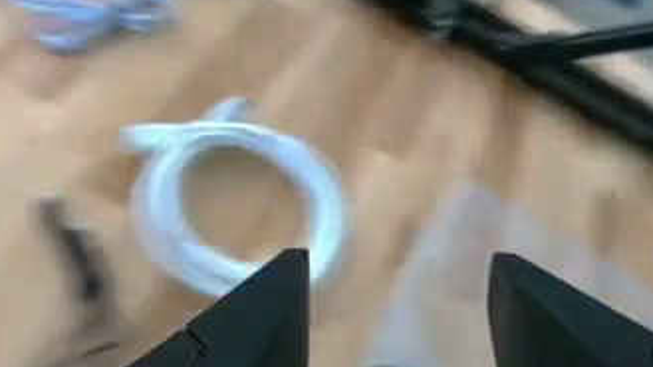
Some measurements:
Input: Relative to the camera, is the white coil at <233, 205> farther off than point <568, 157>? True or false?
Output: false
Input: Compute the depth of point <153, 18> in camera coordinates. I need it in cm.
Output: 54.0
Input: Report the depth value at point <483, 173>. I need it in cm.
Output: 59.2
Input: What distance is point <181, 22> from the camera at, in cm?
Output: 56.3
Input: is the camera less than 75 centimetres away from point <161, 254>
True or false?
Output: true
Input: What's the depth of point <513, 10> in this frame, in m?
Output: 0.750
